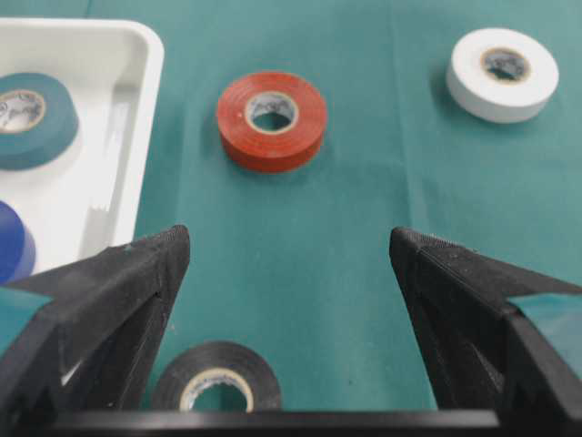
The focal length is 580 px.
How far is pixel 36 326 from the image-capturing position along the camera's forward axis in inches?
3.58

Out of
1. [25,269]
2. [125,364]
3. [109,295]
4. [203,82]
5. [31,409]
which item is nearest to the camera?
[31,409]

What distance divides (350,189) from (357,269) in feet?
0.188

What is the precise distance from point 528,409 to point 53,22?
1.270 ft

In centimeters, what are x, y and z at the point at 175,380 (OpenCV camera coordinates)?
(-5.5, 8.5, 29.7)

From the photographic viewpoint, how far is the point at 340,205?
1.221 ft

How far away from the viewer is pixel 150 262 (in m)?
0.130

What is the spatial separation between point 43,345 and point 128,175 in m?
0.255

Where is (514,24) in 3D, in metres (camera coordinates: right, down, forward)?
(0.186, -0.152, 0.461)

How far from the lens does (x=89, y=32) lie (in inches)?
15.27

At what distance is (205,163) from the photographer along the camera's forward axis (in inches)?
15.19

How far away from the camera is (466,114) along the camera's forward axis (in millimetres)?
412

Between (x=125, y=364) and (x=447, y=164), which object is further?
(x=447, y=164)

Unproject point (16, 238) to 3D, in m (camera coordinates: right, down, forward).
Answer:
(-0.152, 0.014, 0.330)

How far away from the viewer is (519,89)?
40.0cm

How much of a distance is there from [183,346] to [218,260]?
0.056 m

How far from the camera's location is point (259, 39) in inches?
17.53

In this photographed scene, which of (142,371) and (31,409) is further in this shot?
(142,371)

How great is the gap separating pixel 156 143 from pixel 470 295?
1.033 ft

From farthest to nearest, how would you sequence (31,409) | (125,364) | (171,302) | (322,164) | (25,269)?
(322,164) → (25,269) → (171,302) → (125,364) → (31,409)

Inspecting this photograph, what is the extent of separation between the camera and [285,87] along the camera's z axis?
396mm

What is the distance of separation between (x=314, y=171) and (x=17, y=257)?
0.616 ft

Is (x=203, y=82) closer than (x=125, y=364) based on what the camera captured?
No
